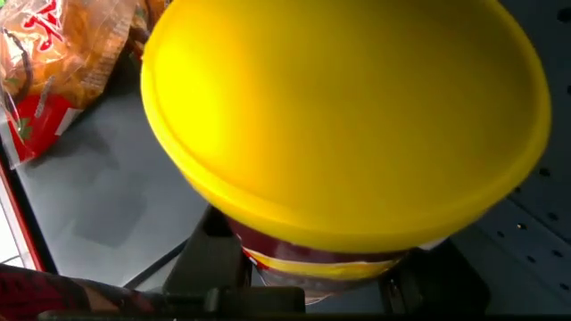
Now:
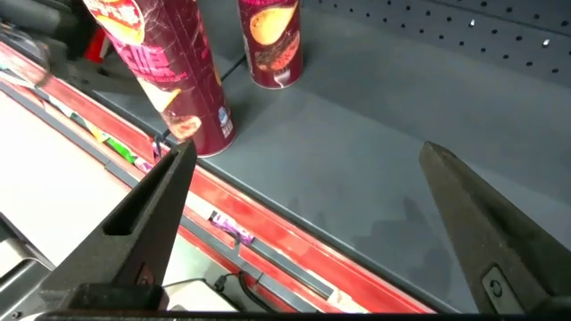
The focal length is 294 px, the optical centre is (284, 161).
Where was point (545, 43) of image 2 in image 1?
out of view
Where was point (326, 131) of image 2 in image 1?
out of view
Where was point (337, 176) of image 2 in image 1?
out of view
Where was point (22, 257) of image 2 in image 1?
out of view
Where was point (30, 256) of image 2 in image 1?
out of view
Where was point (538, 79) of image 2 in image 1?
out of view
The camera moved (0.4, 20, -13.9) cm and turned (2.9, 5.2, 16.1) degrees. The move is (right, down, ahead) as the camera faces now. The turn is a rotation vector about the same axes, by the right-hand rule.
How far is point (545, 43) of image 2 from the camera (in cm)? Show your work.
Same point in image 1: out of view, so can't triangulate
Depth by eye: about 30.9 cm
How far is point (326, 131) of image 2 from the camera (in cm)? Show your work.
Same point in image 1: out of view, so can't triangulate
Depth by eye: about 31.3 cm
